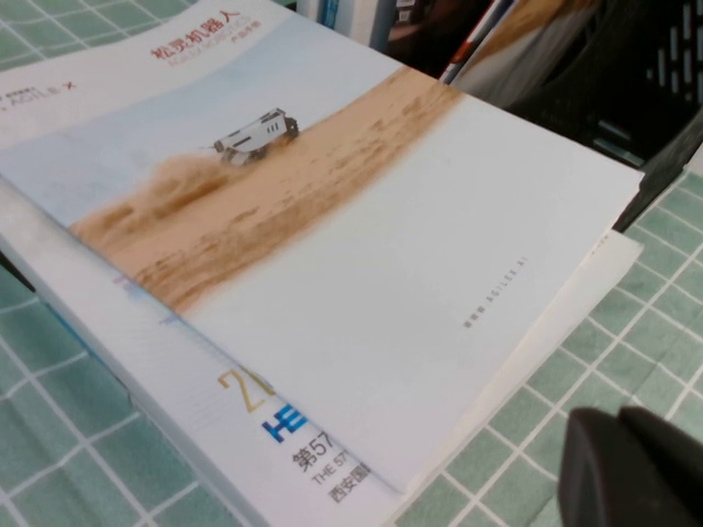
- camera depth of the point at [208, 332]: 263 mm.
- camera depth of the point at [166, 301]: 271 mm.
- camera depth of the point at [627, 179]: 336 mm.
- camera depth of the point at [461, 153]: 350 mm.
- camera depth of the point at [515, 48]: 463 mm.
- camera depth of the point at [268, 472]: 228 mm.
